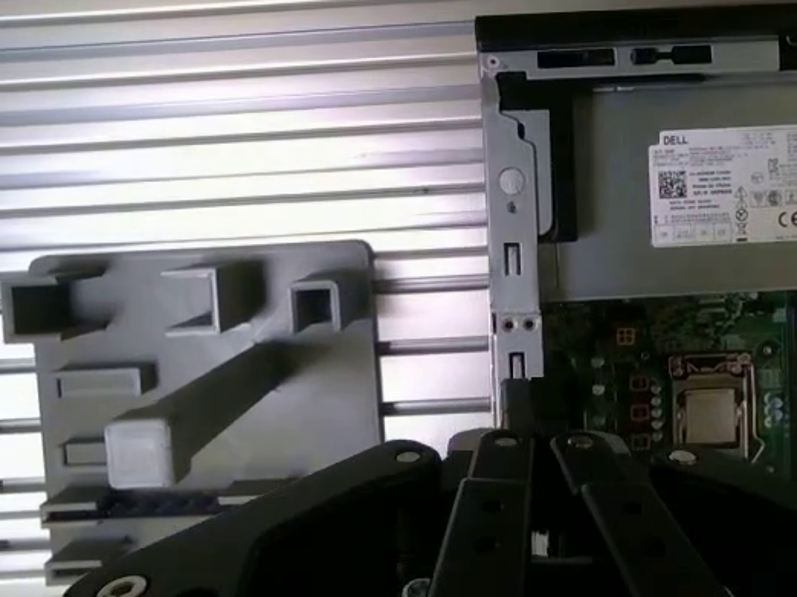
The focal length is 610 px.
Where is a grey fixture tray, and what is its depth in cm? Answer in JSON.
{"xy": [298, 382], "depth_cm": 37.9}
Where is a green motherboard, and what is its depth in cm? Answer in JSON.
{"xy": [635, 354], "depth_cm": 36.7}
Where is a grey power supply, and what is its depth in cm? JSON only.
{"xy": [729, 200], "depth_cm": 22.1}
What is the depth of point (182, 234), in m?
0.382
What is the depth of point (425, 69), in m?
0.372
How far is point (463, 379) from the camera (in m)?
0.383
